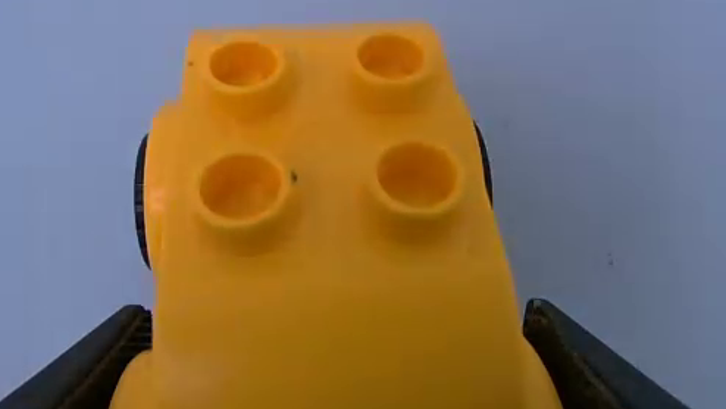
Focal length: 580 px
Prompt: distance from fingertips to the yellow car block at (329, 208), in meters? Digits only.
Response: 0.041

